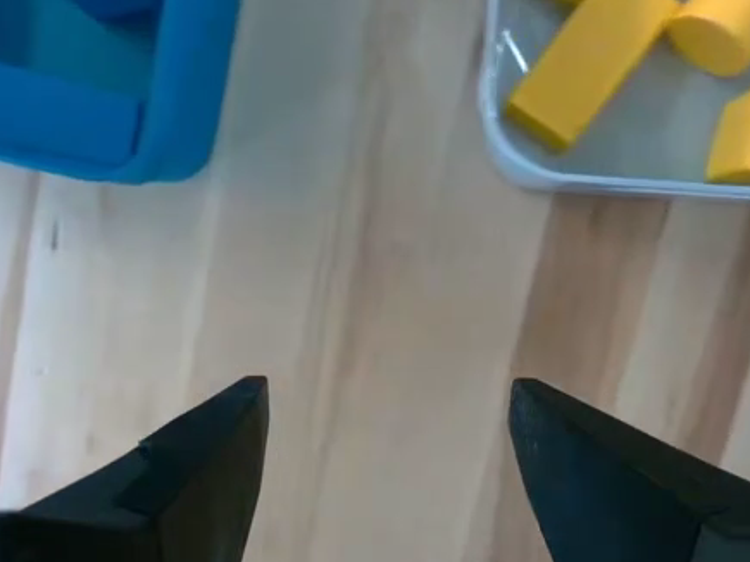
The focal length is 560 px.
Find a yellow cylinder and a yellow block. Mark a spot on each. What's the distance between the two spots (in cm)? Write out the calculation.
Yellow cylinder: pixel (726, 26), depth ≈ 17.7 cm
Yellow block: pixel (595, 52), depth ≈ 19.6 cm
Offset in the image plane ≈ 3.4 cm
Depth offset = 19.6 - 17.7 = 1.9 cm
Straight-line distance = √(offset in the image plane² + depth offset²) = √(3.4² + 1.9²) = 3.9 cm
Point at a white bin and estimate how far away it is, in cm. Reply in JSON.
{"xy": [638, 156], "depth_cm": 21.0}
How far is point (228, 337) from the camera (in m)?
0.25
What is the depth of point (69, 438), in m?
0.26
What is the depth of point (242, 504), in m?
0.09
